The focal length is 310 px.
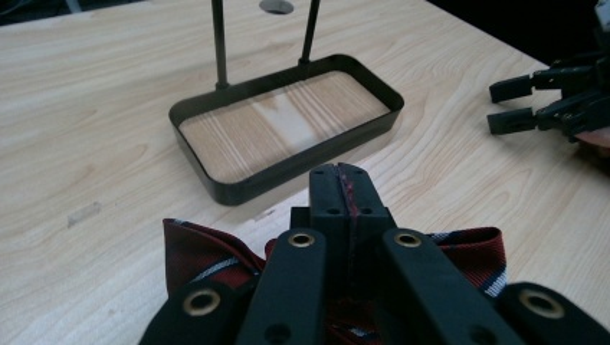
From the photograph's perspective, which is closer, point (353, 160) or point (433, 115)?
point (353, 160)

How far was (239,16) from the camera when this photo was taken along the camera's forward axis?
410 mm

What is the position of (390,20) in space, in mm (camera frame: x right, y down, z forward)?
(127, -226, 461)

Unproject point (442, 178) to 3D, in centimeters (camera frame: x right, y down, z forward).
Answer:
(12.5, 0.6, 28.3)

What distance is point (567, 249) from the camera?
0.835 ft

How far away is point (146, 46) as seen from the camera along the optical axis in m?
0.345

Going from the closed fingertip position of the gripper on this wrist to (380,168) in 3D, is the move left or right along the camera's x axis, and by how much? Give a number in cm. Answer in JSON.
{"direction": "right", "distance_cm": 5.8}

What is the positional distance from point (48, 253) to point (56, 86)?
6.84 inches

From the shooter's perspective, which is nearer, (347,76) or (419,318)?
(419,318)

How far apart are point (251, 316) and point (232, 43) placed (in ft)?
1.226

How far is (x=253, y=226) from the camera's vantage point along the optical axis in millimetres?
231

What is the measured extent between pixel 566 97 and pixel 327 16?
11.99 inches

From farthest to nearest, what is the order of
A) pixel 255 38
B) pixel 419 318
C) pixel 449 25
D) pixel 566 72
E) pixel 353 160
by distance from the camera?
pixel 449 25 > pixel 255 38 > pixel 566 72 > pixel 353 160 > pixel 419 318

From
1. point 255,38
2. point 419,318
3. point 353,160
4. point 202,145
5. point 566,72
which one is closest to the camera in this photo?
point 419,318

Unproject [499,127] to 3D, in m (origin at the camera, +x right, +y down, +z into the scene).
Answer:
(0.198, -0.047, 0.316)

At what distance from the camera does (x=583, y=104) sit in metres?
0.270

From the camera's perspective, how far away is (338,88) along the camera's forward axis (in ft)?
1.083

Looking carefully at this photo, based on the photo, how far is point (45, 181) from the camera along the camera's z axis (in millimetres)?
229

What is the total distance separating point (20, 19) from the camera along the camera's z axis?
138.1 cm

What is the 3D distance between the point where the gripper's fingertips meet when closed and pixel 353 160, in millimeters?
174

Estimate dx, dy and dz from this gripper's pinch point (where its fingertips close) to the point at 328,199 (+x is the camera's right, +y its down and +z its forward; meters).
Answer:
(-0.003, 0.000, -0.021)

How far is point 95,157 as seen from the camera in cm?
24.8

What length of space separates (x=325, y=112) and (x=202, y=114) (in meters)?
0.115

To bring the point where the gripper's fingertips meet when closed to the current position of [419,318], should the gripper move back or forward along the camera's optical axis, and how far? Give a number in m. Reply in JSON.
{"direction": "back", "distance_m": 0.059}

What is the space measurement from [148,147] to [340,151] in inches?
6.43

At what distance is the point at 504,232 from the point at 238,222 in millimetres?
216

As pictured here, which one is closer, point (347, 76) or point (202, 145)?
point (202, 145)
